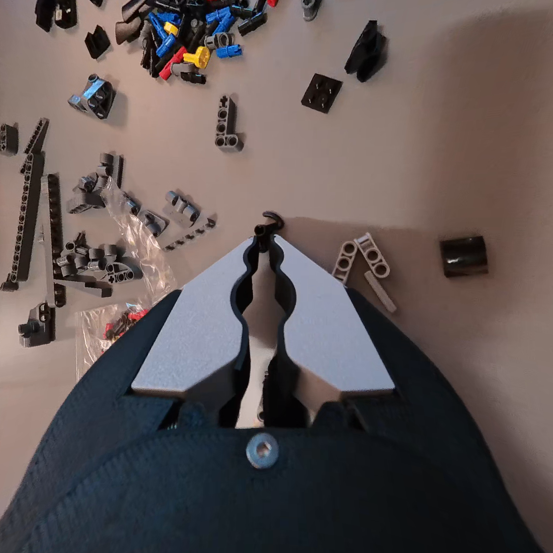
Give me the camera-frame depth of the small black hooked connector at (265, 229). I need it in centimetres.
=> 15 centimetres
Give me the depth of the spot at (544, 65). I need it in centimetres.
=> 12 centimetres
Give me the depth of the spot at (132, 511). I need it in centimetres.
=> 4 centimetres
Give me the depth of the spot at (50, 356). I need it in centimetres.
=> 21 centimetres
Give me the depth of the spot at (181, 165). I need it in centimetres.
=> 17 centimetres
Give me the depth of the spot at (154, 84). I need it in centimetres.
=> 17 centimetres
